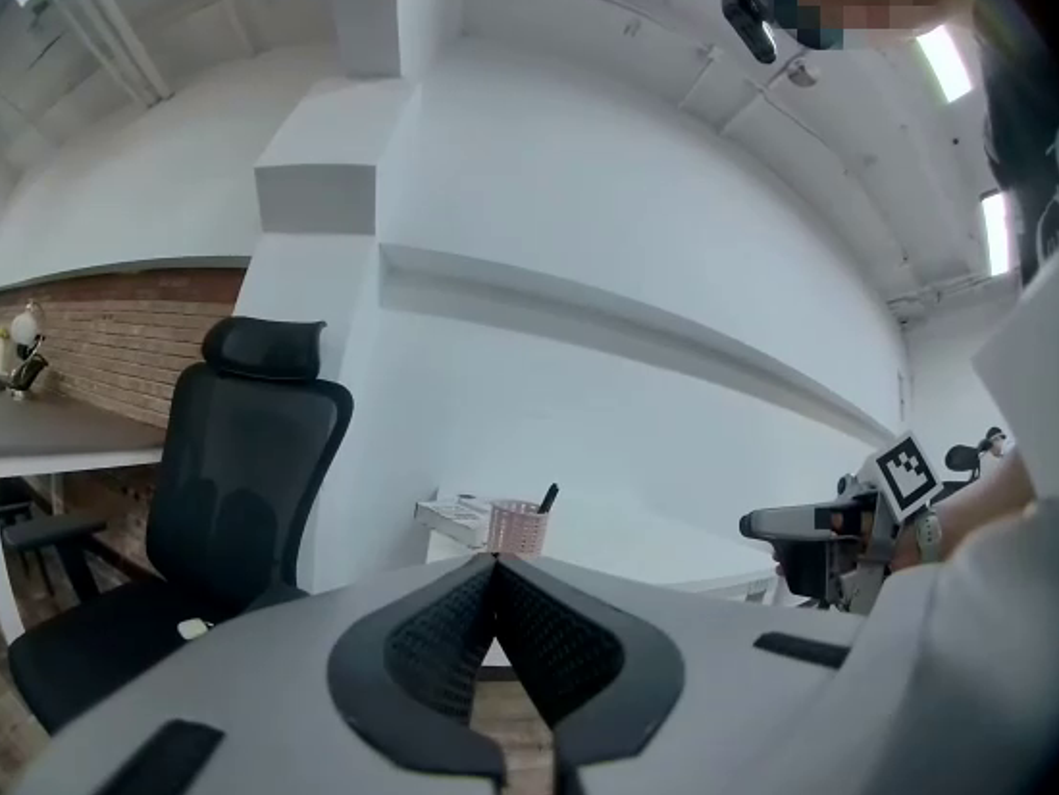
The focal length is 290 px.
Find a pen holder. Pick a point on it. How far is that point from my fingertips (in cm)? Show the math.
Where the fingertips would meet: pixel (512, 539), depth: about 11.0 cm
Pen holder: pixel (518, 528), depth: about 37.6 cm
Forward = object depth - fingertip depth = 37.6 - 11.0 = 26.6 cm
Right of the fingertips: about 2.8 cm
Down from the fingertips: about 11.4 cm
Straight-line distance = sqrt(forward^2 + right^2 + down^2) = sqrt(26.6^2 + 2.8^2 + 11.4^2) = 29.1 cm
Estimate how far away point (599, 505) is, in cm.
100.4
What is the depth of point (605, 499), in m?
1.010
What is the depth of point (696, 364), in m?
1.130
